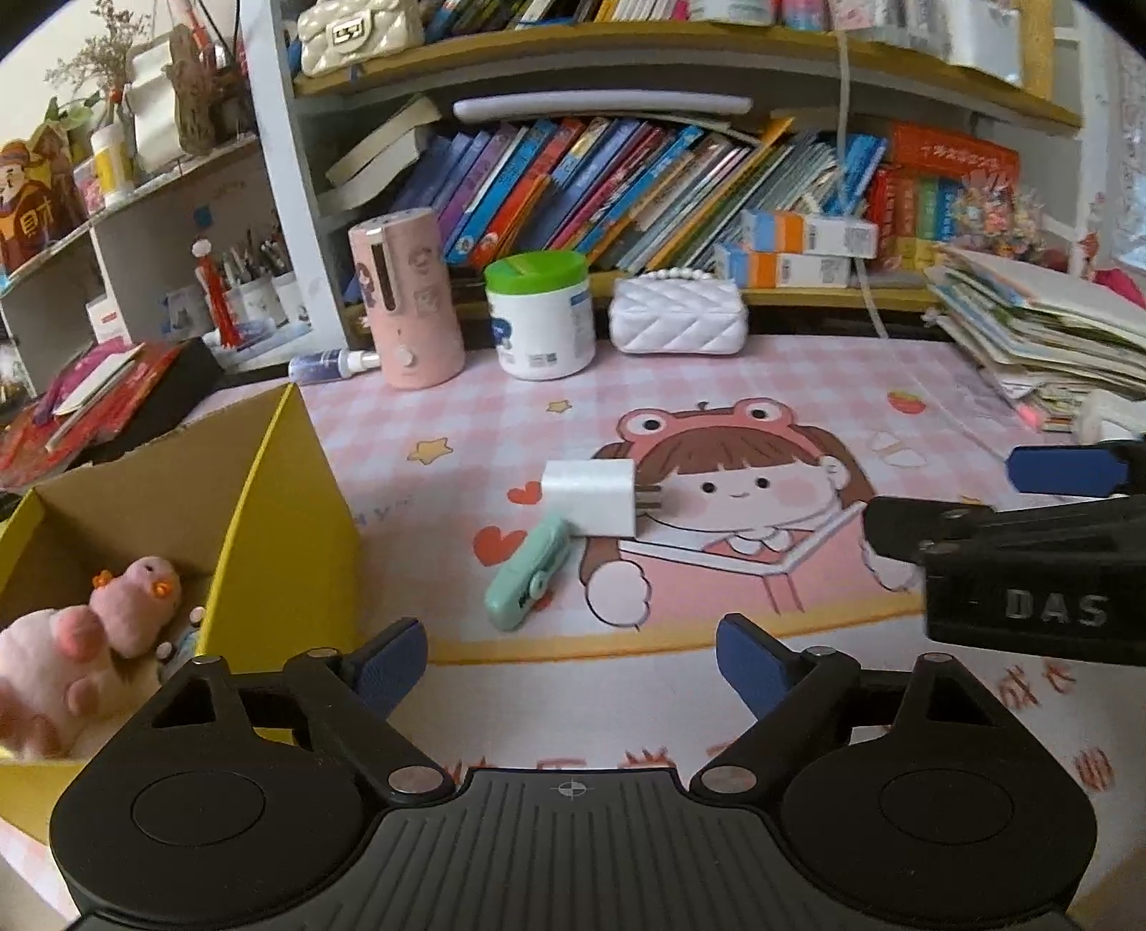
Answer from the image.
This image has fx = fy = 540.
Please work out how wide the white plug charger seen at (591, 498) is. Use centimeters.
Approx. 4.6 cm.

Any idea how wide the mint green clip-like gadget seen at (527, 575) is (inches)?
Approx. 1.0 in.

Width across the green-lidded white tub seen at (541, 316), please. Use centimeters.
Approx. 9.2 cm.

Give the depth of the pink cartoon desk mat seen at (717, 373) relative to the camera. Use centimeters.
Approx. 46.9 cm.

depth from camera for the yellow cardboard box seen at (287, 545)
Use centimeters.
Approx. 21.2 cm.

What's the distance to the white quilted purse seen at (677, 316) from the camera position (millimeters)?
Approx. 459 mm.

